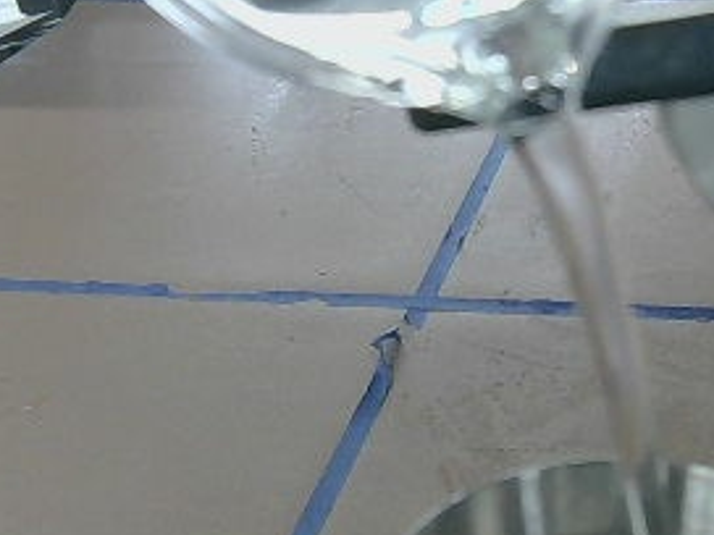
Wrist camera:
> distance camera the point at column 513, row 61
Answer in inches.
roughly 6.2 inches
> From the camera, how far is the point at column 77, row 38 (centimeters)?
roughly 96.7 centimeters
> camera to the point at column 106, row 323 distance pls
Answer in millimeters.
roughly 599 millimeters
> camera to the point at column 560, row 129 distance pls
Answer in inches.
roughly 7.7 inches
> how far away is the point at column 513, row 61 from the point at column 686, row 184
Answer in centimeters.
roughly 48.6 centimeters
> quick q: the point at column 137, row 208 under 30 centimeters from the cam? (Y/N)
N
